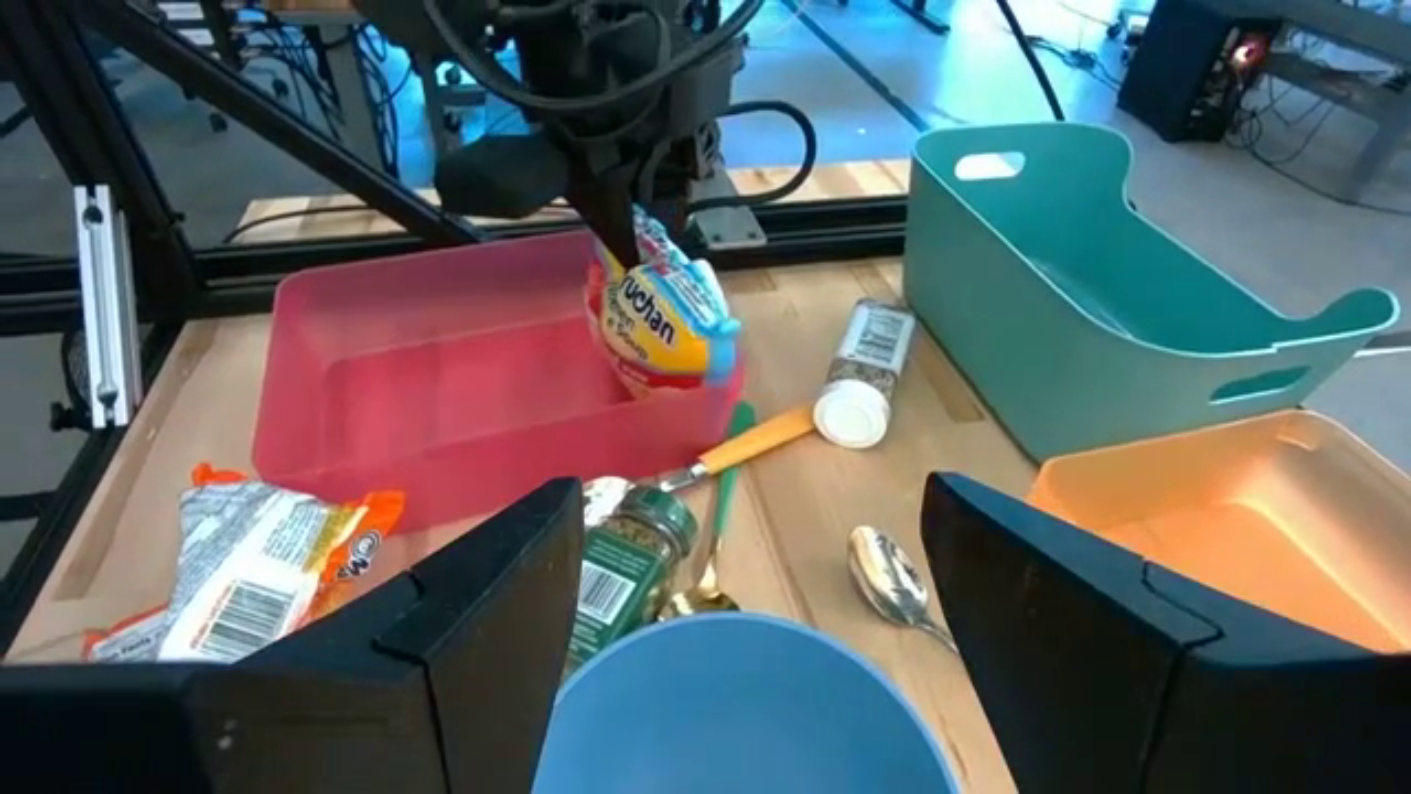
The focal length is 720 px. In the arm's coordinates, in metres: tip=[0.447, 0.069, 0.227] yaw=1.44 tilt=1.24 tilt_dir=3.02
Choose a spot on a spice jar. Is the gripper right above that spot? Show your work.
Spice jar: at (640, 541)
Where the gripper would land: below the picture
Error right in the picture ≈ -0.045 m
Error up in the picture ≈ 0.143 m
Picture right, in the arm's axes = (cos(yaw), sin(yaw)) = (cos(1.44), sin(1.44)) = (0.130, 0.991)
Picture up, in the arm's axes = (-sin(yaw), cos(yaw)) = (-0.991, 0.130)
Move = error right × picture right + error up × picture up = -0.045 × (0.130, 0.991) + 0.143 × (-0.991, 0.130) = (-0.148, -0.026) m
Target = tip + move = (0.447, 0.069) + (-0.148, -0.026) = (0.299, 0.043) m
Length of the move = √((-0.148)² + (-0.026)²) = 0.150 m
Lined up (within 0.02 m)? 0.150 ≥ 0.02, so no
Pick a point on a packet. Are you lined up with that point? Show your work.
Packet: at (658, 309)
Where the gripper would land: below the picture
Error right in the picture ≈ -0.039 m
Error up in the picture ≈ 0.257 m
Picture right, in the arm's axes = (cos(yaw), sin(yaw)) = (cos(1.44), sin(1.44)) = (0.130, 0.991)
Picture up, in the arm's axes = (-sin(yaw), cos(yaw)) = (-0.991, 0.130)
Move = error right × picture right + error up × picture up = -0.039 × (0.130, 0.991) + 0.257 × (-0.991, 0.130) = (-0.260, -0.005) m
Target = tip + move = (0.447, 0.069) + (-0.260, -0.005) = (0.187, 0.064) m
Length of the move = √((-0.260)² + (-0.005)²) = 0.260 m
Lined up (within 0.02 m)? 0.260 ≥ 0.02, so no
